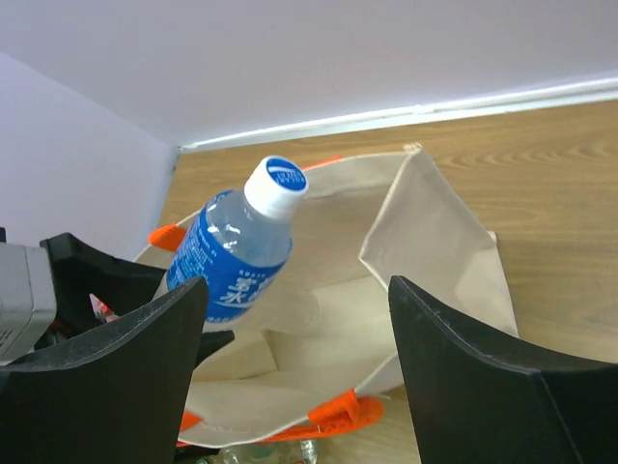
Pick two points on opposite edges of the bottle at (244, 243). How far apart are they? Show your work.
Actual size ≈ 5.8 cm
Opposite edges: (199, 211), (279, 269)
Apparent size = √((279 - 199)² + (269 - 211)²) = 99 px
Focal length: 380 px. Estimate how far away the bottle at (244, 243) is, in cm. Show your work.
Distance from the camera = focal length · actual size / apparent size = 380 · 5.8 / 99 = 22.3 cm
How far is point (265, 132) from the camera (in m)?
0.74
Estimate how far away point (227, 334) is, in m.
0.29
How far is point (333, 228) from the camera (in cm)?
35.6
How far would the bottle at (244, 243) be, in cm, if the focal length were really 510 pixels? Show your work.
Distance from the camera = focal length · actual size / apparent size = 510 · 5.8 / 99 = 29.9 cm
